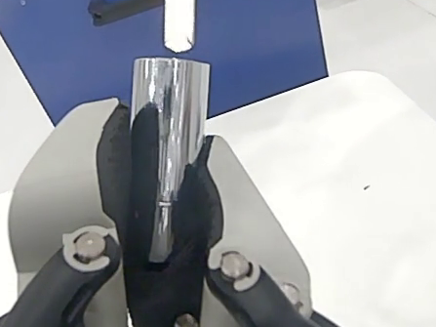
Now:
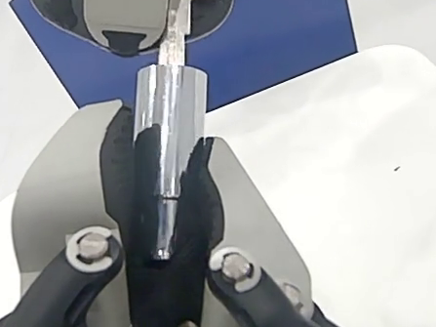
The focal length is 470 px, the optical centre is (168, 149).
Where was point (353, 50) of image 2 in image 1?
[325, 74]
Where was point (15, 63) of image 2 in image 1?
out of view
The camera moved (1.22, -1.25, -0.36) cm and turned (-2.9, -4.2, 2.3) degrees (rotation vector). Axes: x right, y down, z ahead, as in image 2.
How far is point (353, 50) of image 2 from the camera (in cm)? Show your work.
In image 1: (325, 74)
Lens distortion: small
Corrected for the turn = (325, 74) rotated by (2.9, 4.2, -2.3) degrees = (362, 40)
Disparity in y = 40 - 50 = -10 px
Pixels from centre = 40 - 149 = -109 px
Depth = (focal length * move down - pixels from centre * move ahead) / disparity = (470 * (-1.25) - (-109) * (-0.36)) / (-10) = (-587.5 - 39.24) / (-10) = -626.74 / (-10) = 62.7 cm
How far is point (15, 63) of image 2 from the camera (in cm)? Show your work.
In image 1: out of view, so can't triangulate
Depth ≈ 292.6 cm
